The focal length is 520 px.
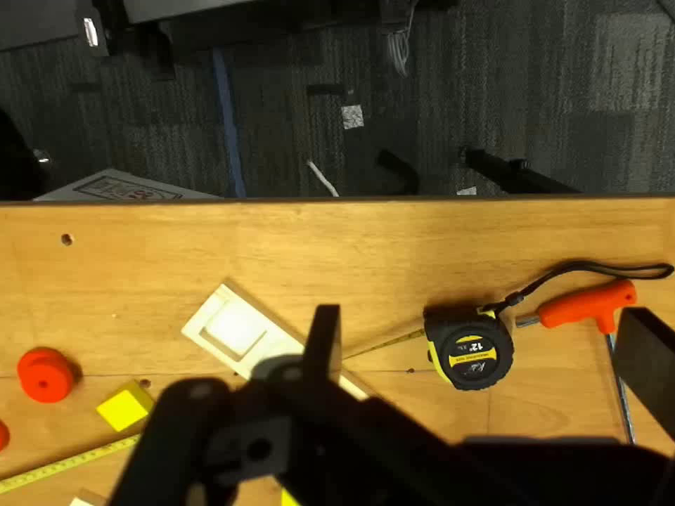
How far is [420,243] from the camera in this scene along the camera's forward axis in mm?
390

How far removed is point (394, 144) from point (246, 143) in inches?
14.35

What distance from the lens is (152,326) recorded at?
42.7 centimetres

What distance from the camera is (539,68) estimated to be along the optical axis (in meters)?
1.203

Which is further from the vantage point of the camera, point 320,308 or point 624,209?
point 624,209

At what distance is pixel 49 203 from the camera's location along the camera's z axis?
0.412 meters

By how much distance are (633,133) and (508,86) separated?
0.349 meters

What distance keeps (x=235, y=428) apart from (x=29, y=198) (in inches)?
54.33

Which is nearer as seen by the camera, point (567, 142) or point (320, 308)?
point (320, 308)

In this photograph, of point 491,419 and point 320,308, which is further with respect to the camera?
point 491,419

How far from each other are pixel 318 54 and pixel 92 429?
38.98 inches

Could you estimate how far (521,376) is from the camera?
16.58 inches

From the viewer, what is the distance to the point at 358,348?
1.381 feet

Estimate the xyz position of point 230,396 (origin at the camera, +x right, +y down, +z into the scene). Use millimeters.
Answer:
(-23, 30, 112)

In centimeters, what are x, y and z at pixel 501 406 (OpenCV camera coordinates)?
(14.1, 13.2, 43.1)

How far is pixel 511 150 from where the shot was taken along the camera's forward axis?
1268 mm

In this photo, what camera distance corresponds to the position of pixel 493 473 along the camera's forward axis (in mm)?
76

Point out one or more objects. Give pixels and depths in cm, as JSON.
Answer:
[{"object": "tape measure", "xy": [471, 351], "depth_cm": 38.3}]
